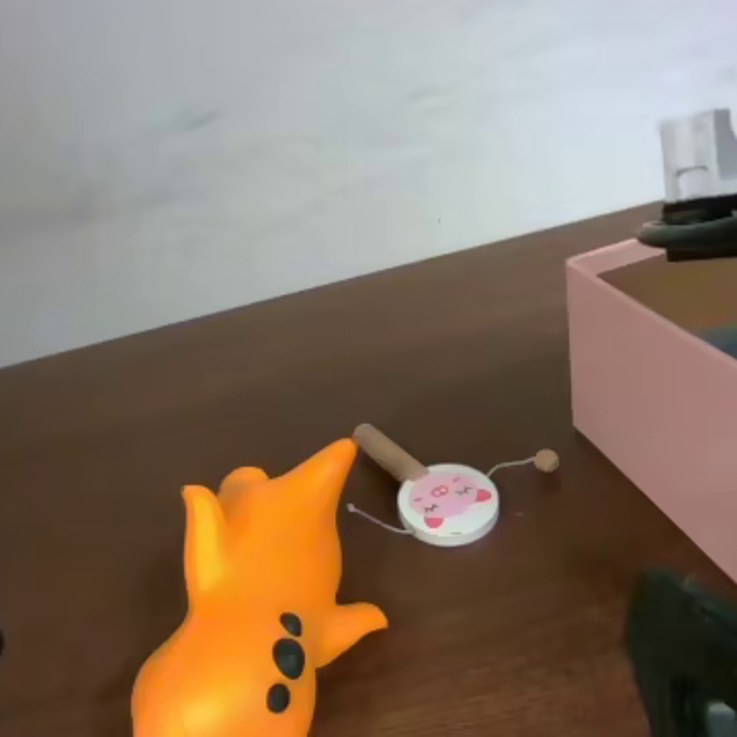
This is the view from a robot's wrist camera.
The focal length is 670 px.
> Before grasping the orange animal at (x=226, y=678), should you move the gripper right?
Nope
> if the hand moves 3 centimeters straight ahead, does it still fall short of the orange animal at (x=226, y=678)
Yep
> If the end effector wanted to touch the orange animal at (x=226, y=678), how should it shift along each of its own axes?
2.9 centimeters left, 10.9 centimeters down, 7.6 centimeters forward
